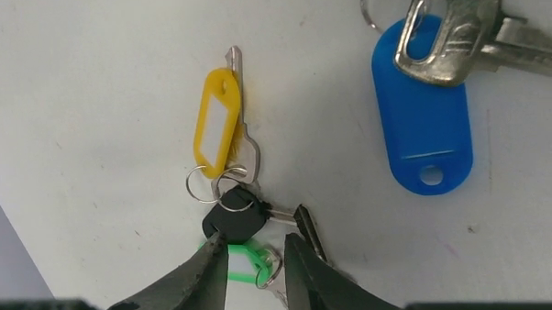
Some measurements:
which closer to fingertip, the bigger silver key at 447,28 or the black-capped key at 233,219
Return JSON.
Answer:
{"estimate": "black-capped key"}
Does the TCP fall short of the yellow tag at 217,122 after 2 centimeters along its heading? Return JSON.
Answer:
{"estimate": true}
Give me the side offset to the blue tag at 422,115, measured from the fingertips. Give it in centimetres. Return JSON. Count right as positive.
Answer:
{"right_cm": 4.6}
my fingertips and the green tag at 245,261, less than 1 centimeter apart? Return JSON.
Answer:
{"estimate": false}
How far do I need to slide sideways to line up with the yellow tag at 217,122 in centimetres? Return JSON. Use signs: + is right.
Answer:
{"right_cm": -1.6}
